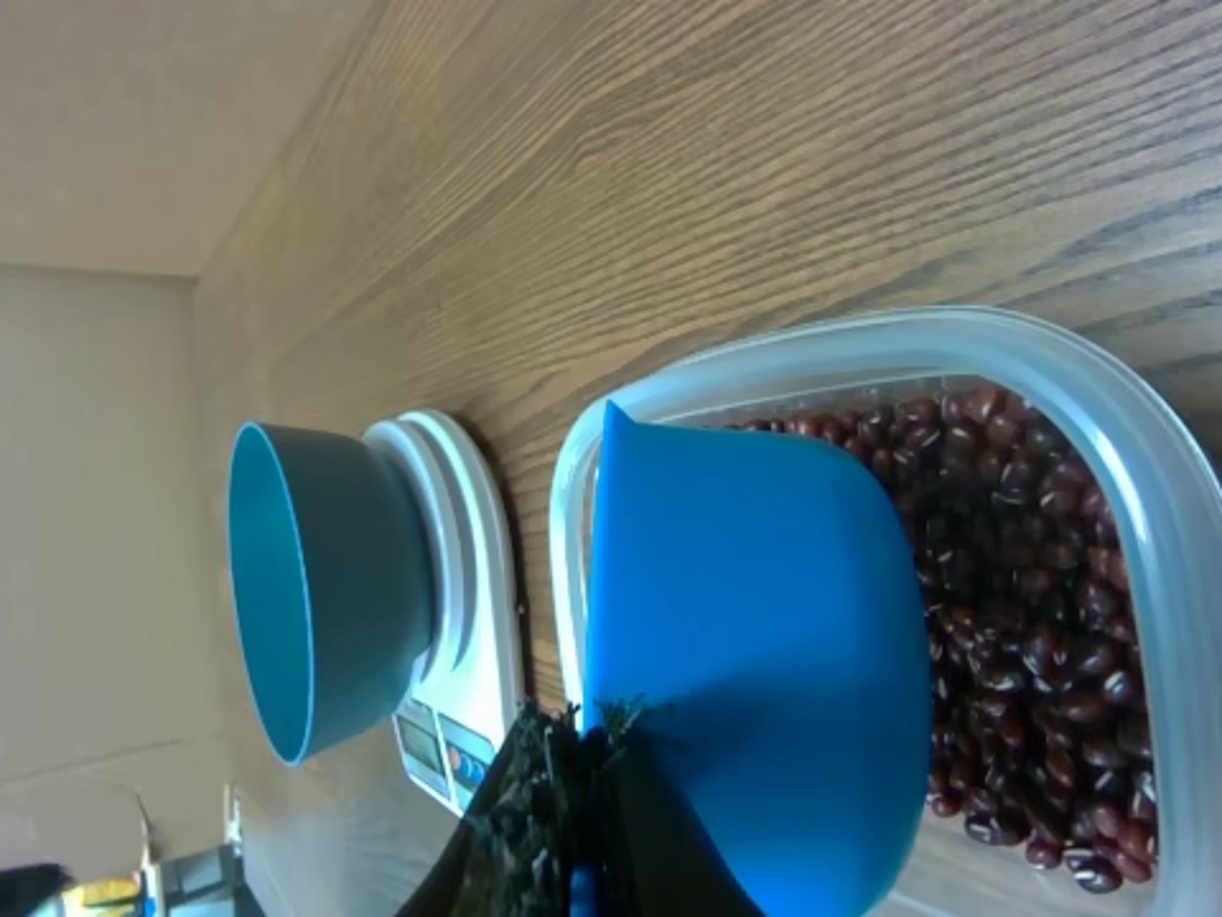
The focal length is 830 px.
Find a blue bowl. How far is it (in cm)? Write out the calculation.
Pixel: (329, 546)
Edges: (312, 431), (352, 734)
Size in the image = sqrt((352 - 312)^2 + (734 - 431)^2) = 306 px
Physical size ≈ 13.9 cm
Depth = focal length * physical size / size in the image = 830 * 13.9 / 306 = 37.7 cm
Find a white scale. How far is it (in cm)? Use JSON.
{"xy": [459, 709], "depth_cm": 42.6}
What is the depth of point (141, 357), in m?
1.07
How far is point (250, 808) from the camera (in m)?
1.00
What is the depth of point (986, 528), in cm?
15.9
